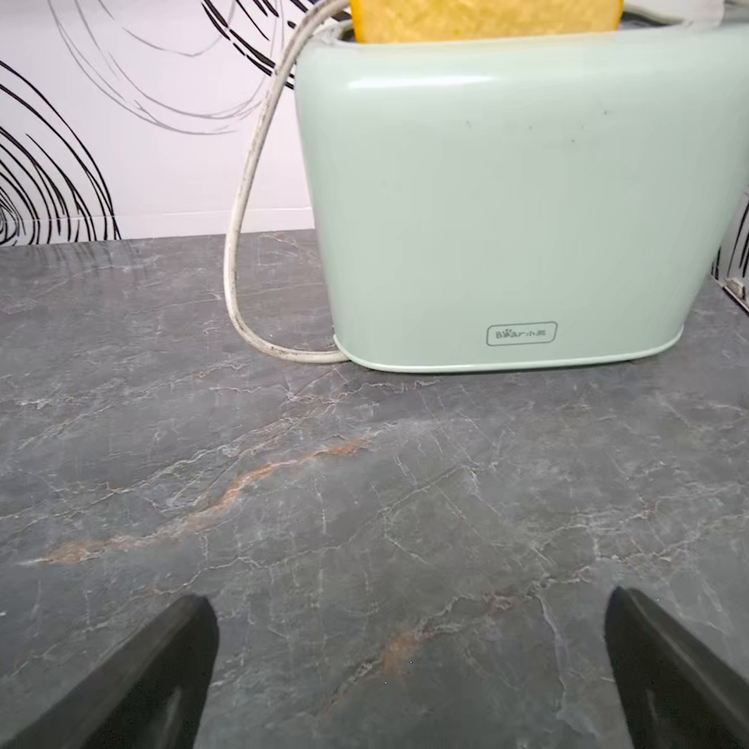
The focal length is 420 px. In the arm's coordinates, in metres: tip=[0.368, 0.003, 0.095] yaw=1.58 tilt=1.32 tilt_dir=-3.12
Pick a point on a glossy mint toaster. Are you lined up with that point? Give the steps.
Glossy mint toaster: at (522, 194)
Where the gripper would land if lowered vertically: (422, 718)
Error right in the picture ≈ 0.049 m
Error up in the picture ≈ 0.146 m
Picture right, in the arm's axes = (cos(yaw), sin(yaw)) = (cos(1.58), sin(1.58)) = (-0.009, 1.000)
Picture up, in the arm's axes = (-sin(yaw), cos(yaw)) = (-1.000, -0.009)
Move = error right × picture right + error up × picture up = 0.049 × (-0.009, 1.000) + 0.146 × (-1.000, -0.009) = (-0.146, 0.048) m
New position = tip + move = (0.368, 0.003) + (-0.146, 0.048) = (0.222, 0.051) m
Distance to move = √((-0.146)² + 0.048²) = 0.154 m
Lined up (within 0.02 m)? 0.154 ≥ 0.02, so no
